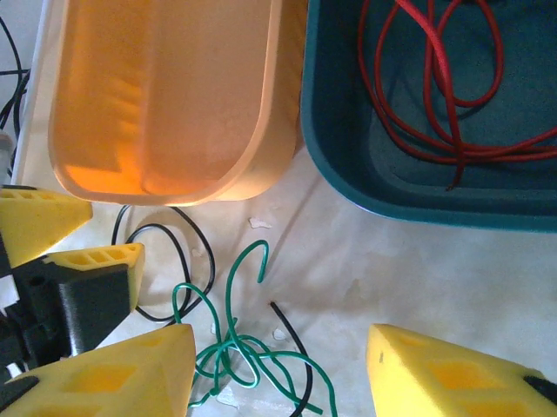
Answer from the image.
Work out how far the point at (111, 347) is from the camera's viewpoint. (Unit: centimeters) No need to be exact.
Answer:
8 cm
Estimate how far from the lens the point at (258, 126) is. (Unit: centimeters) No need to be exact.
Answer:
16 cm
Is the separation between the point at (351, 122) and the camera under 30 cm? (Y/N)
Answer:
Y
For this image, is the camera closer to the point at (389, 34) or not, when compared with the point at (155, 373)? (Y/N)
Answer:
N
The point at (35, 222) closer than the point at (121, 280)? (Y/N)
Answer:
N
Based on this photo, what's the distance between the point at (155, 373) and the point at (351, 122), in centimeters? No need to be exact.
Answer:
17 cm
What distance is there between the point at (111, 347) and the point at (258, 126), in centimeters? No need to be exact.
Answer:
11 cm
